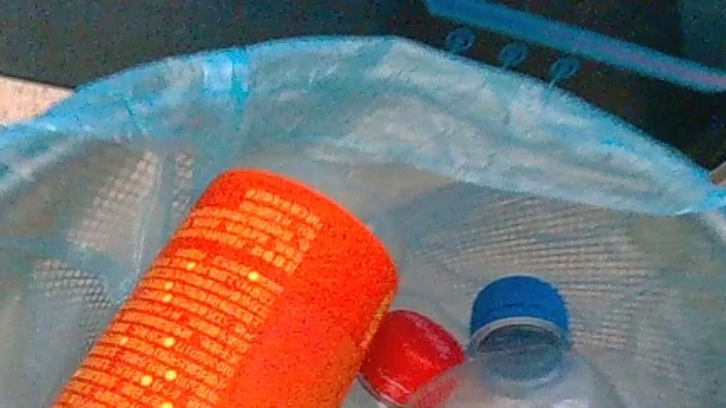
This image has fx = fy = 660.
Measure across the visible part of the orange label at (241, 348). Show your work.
Physical span ≈ 5.0 cm
Opposite edges: (135, 293), (341, 401)
Apparent span = sqrt((341 - 135)^2 + (401 - 293)^2) = 233 px
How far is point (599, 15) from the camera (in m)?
0.383
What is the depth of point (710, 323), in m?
0.213
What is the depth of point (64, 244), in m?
0.157
